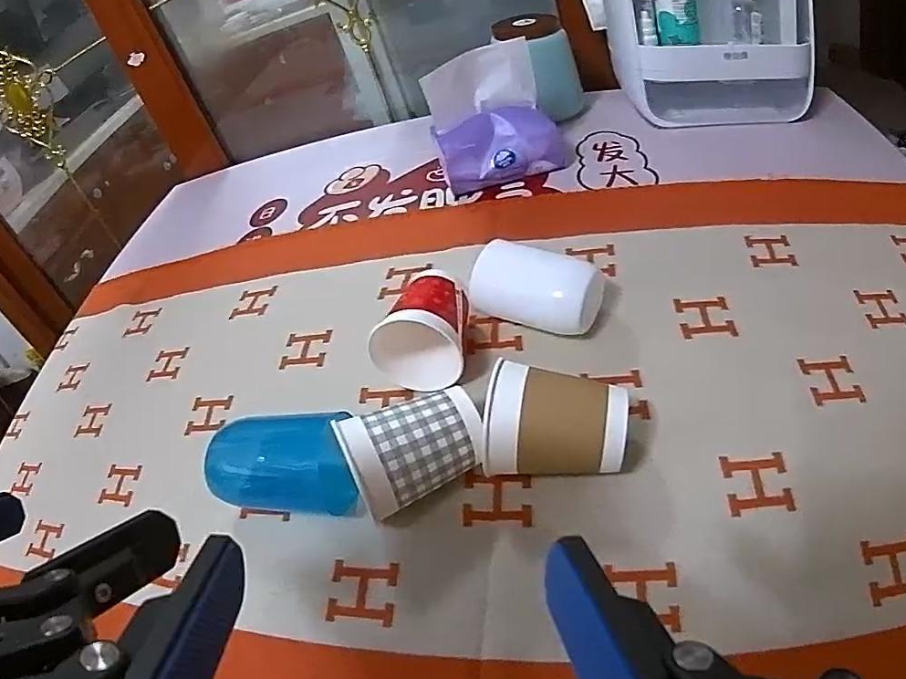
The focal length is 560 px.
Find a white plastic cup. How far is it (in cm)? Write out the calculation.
Position in the image: (526, 286)
Edge pixels: (471, 271), (600, 304)
Size in pixels = sqrt((600 - 471)^2 + (304 - 271)^2) = 133 px
Real size: about 10.2 cm
Depth = focal length * real size / size in pixels = 560 * 10.2 / 133 = 42.9 cm
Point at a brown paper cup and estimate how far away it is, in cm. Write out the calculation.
Position in the image: (546, 422)
Edge pixels: (551, 473), (559, 373)
Size in pixels = sqrt((559 - 551)^2 + (473 - 373)^2) = 100 px
Real size: about 6.1 cm
Depth = focal length * real size / size in pixels = 560 * 6.1 / 100 = 34.2 cm
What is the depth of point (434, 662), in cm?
30.3
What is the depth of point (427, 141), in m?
0.72
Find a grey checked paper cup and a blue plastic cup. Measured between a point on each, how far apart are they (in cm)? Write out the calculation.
Grey checked paper cup: pixel (404, 451), depth: about 33.4 cm
Blue plastic cup: pixel (263, 463), depth: about 36.6 cm
Gap in the image plane: about 9.5 cm
Depth gap = 36.6 - 33.4 = 3.2 cm
Total distance = sqrt(gap in the image plane^2 + depth gap^2) = sqrt(9.5^2 + 3.2^2) = 10.0 cm
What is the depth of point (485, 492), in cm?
36.4
